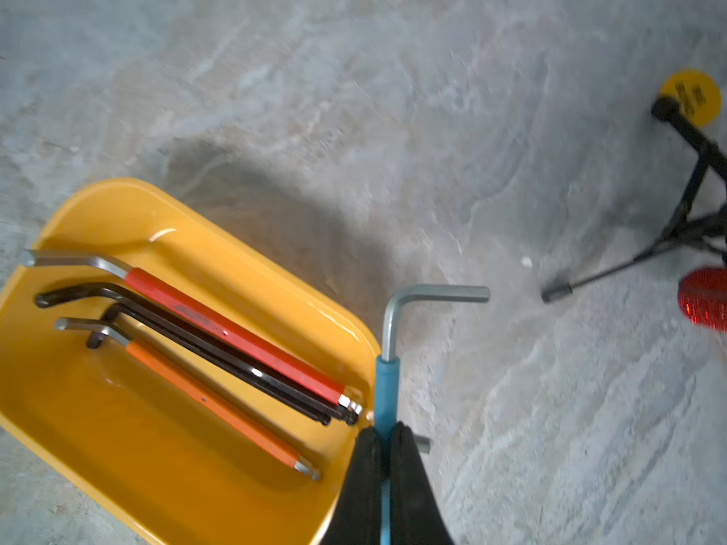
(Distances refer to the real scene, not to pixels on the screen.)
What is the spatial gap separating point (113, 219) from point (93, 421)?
13.3 cm

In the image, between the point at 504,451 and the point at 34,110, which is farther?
the point at 34,110

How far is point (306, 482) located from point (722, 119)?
0.432 metres

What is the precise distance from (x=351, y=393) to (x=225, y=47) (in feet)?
0.964

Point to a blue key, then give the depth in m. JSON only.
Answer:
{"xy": [387, 386], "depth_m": 0.087}

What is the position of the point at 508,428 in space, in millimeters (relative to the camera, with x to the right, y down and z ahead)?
(114, 114, 234)

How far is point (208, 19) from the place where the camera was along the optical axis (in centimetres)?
27.5

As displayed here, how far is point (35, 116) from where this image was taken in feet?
0.912

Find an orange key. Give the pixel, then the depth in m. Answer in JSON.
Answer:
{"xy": [210, 401], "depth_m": 0.240}

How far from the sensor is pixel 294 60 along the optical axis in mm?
267

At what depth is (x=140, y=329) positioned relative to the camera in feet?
0.840

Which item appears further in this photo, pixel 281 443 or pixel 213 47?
pixel 213 47

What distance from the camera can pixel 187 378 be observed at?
0.243 metres

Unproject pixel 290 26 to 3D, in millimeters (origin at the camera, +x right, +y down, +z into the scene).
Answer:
(-63, -202, 270)

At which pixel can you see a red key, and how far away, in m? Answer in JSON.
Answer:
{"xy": [234, 330], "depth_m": 0.225}

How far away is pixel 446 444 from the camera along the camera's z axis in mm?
237

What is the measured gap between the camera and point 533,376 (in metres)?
0.235

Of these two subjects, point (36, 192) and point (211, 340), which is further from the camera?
point (36, 192)

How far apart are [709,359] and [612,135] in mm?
183

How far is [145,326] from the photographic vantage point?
0.838 feet
